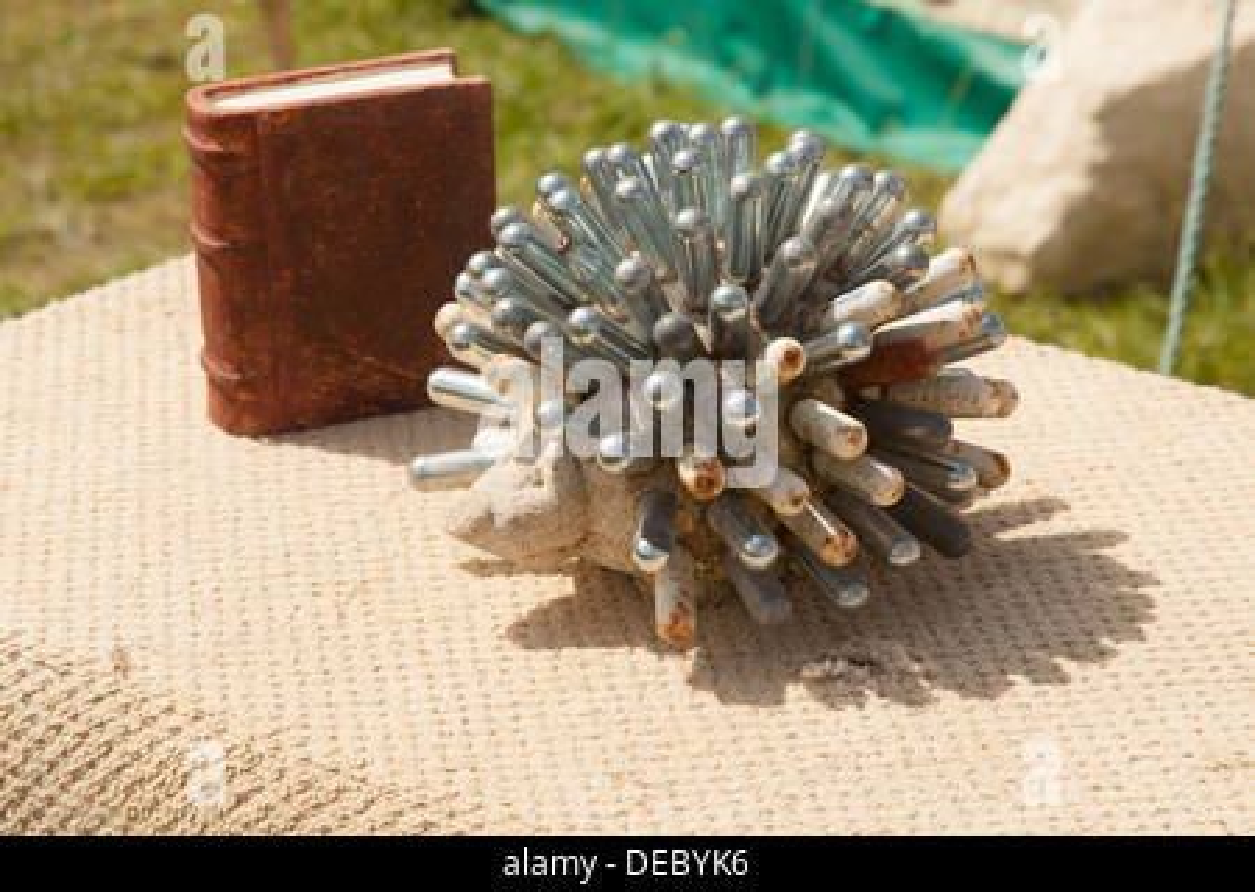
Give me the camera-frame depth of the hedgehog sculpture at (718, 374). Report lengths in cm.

123.4 centimeters or so.

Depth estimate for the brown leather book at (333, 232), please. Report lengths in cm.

The depth is 141.6 centimeters.

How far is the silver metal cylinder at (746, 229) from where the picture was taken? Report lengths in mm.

About 1249 millimeters.

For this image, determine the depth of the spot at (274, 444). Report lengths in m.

Roughly 1.454 meters from the viewpoint.

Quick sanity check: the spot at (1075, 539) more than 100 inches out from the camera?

no

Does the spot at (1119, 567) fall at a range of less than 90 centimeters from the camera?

no

